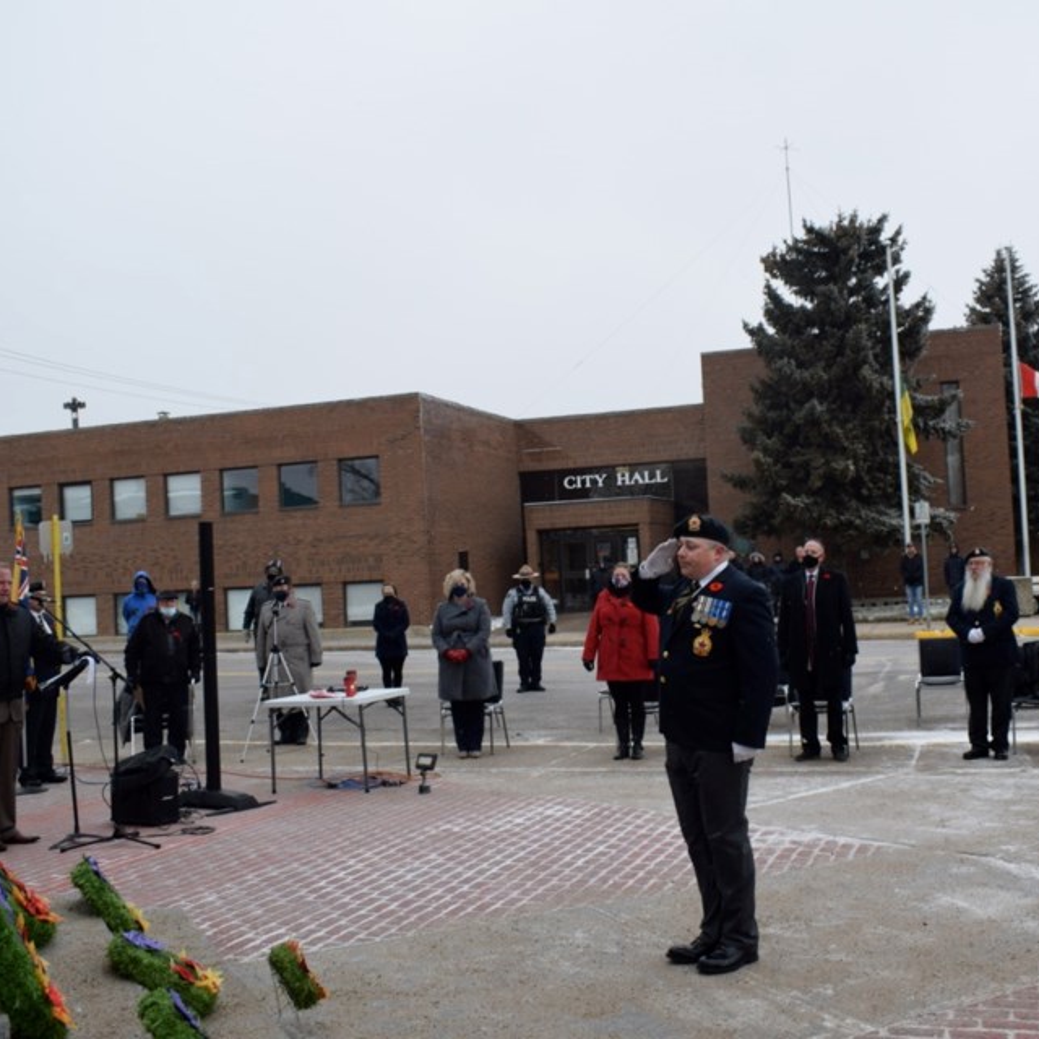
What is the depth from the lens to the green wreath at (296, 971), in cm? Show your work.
Edge pixels: (277, 943), (313, 1007)
Real size across the line of sight ≈ 28.2 cm
Apparent size = √((313 - 277)² + (1007 - 943)²) = 73 px
Focal length ≈ 1300 px
Depth = focal length × real size / apparent size = 1300 × 28.2 / 73 = 502.2 cm
